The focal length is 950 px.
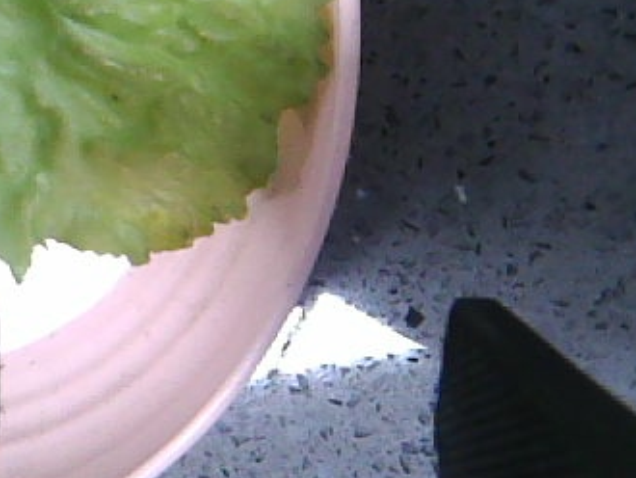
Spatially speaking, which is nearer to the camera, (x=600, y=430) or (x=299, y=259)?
(x=600, y=430)

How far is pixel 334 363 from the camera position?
18.1 cm

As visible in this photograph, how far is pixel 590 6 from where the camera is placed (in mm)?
163

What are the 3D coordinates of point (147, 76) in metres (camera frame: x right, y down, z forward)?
(-0.028, -0.027, 0.154)

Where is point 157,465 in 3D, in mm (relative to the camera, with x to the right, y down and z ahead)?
(-27, 37, 162)

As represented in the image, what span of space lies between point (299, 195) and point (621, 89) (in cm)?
5.8

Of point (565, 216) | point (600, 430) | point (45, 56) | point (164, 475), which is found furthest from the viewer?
point (164, 475)

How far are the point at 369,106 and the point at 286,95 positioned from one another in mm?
25

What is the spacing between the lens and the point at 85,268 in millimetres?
180

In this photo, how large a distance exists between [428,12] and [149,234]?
6.2cm

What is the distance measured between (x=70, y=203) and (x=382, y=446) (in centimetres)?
7.3

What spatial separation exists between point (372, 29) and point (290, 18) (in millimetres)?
28

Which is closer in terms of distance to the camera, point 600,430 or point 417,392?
point 600,430

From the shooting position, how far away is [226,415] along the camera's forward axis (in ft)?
0.614

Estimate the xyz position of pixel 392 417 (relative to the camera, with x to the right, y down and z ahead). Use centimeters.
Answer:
(1.3, 3.2, 18.1)

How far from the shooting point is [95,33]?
0.498 feet

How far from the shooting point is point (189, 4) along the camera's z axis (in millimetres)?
148

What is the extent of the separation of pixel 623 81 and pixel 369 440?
78 mm

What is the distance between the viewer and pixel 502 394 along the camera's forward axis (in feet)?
0.338

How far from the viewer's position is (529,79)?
0.546 ft

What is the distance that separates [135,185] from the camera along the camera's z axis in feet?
0.512

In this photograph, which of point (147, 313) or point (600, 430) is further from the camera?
point (147, 313)

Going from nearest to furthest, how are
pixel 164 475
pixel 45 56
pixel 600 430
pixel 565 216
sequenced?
pixel 600 430 → pixel 45 56 → pixel 565 216 → pixel 164 475
